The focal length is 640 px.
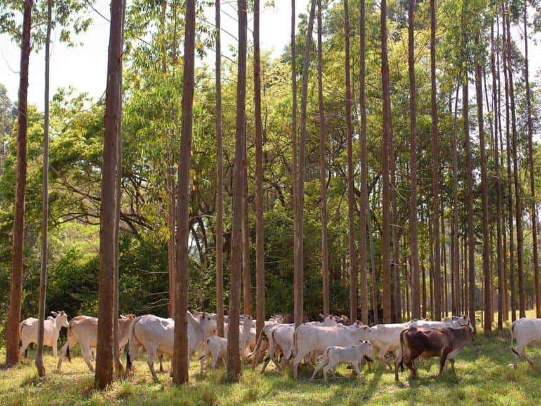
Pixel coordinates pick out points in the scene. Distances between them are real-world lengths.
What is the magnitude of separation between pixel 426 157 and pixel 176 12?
13365mm

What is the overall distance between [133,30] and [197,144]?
20.3 ft

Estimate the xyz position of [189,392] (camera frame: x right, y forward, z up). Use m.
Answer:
(-1.27, 10.26, -3.00)

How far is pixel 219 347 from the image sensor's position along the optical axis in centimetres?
1377

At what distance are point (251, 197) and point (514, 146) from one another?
38.9 feet

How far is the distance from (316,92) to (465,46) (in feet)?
19.7

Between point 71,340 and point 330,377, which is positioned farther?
point 71,340

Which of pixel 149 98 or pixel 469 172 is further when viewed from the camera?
pixel 469 172

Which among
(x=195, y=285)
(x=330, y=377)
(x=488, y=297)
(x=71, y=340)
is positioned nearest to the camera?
(x=330, y=377)

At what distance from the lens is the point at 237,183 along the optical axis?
12710 mm

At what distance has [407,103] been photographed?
23.4 meters

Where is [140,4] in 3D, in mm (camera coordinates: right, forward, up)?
(-3068, 15469, 4692)

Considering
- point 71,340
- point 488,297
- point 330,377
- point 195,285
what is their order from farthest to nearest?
point 195,285
point 488,297
point 71,340
point 330,377

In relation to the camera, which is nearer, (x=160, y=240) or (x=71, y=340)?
(x=71, y=340)

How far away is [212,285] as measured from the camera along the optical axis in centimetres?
2698

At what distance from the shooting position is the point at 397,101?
23.3 metres

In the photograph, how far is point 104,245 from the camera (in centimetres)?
1084

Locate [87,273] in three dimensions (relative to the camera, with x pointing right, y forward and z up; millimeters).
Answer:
(-7362, 26462, -2823)

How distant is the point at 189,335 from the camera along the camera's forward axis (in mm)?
14446

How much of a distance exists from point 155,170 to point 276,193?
13.8m

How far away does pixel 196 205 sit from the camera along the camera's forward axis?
29187 millimetres

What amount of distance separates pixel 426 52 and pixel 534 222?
7.77m

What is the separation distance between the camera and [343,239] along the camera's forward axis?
26.8 meters
